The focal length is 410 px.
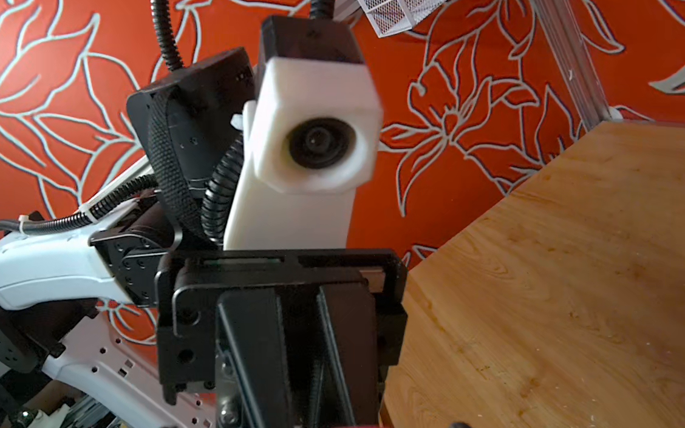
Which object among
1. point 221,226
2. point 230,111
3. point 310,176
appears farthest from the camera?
point 230,111

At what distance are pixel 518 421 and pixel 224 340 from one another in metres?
0.407

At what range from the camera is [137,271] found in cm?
30.8

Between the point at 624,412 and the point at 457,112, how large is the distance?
51.8 centimetres

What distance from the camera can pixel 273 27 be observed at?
0.430ft

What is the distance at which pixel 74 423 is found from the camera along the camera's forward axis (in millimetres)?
1090

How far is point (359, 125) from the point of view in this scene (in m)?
0.129

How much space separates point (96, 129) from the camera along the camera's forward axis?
24.82 inches

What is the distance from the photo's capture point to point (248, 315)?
0.144 m

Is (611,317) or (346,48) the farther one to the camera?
(611,317)

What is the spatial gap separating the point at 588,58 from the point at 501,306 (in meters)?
0.483

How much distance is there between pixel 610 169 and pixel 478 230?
0.704 feet

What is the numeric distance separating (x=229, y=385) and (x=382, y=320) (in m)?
0.069

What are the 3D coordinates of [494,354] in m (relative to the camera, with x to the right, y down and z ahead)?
(0.188, 0.164, 0.525)

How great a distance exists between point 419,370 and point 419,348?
38mm

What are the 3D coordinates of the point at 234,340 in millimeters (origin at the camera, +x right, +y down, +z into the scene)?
(-38, 40, 138)

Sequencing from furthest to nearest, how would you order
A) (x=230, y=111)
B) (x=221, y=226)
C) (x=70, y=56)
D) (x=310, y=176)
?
(x=70, y=56) → (x=230, y=111) → (x=221, y=226) → (x=310, y=176)

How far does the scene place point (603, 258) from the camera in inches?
21.57

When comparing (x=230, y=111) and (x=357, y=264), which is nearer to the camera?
(x=357, y=264)

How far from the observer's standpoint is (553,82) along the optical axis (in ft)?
2.641

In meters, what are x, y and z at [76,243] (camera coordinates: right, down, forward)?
(-0.220, 0.022, 0.321)

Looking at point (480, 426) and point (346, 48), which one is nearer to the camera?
point (346, 48)

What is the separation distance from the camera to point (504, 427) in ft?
1.468
